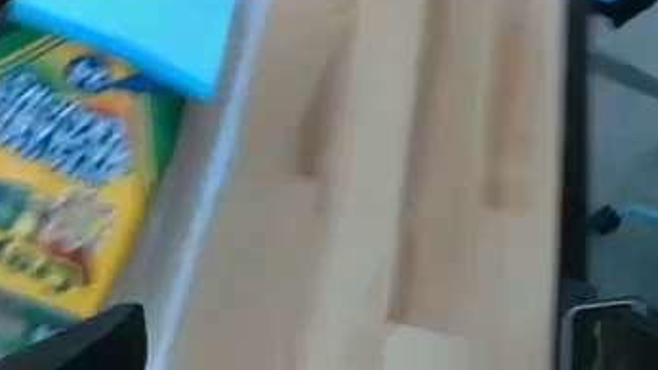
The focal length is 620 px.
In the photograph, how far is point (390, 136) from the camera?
0.315 meters

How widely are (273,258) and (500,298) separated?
0.120 metres

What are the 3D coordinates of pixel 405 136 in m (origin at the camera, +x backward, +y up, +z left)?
(-0.318, 0.024, -0.039)

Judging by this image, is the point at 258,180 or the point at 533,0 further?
the point at 533,0

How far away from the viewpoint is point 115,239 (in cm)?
21.9

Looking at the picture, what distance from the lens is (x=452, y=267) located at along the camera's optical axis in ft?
0.996

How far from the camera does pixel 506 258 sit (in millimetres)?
317

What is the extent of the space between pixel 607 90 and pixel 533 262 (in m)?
1.534

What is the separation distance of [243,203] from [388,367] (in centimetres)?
9.8

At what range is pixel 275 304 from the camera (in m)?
0.264

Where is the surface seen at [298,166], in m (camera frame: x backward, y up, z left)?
(-0.290, 0.008, 0.014)

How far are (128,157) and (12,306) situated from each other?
66 mm

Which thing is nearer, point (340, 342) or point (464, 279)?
point (340, 342)

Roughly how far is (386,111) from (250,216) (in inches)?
3.67

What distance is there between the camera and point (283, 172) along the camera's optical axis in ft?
0.939

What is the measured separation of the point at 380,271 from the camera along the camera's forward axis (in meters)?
0.288

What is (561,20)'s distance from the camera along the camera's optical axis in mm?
391

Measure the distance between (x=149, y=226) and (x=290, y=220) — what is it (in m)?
0.067

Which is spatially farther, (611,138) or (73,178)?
(611,138)

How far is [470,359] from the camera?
0.954 ft

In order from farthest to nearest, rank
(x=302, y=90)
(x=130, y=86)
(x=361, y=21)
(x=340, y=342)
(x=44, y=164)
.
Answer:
(x=361, y=21) > (x=302, y=90) > (x=340, y=342) > (x=130, y=86) > (x=44, y=164)

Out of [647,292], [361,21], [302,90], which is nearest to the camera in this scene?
[302,90]

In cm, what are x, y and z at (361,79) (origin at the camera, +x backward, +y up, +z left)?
(-31.9, 5.3, -1.7)
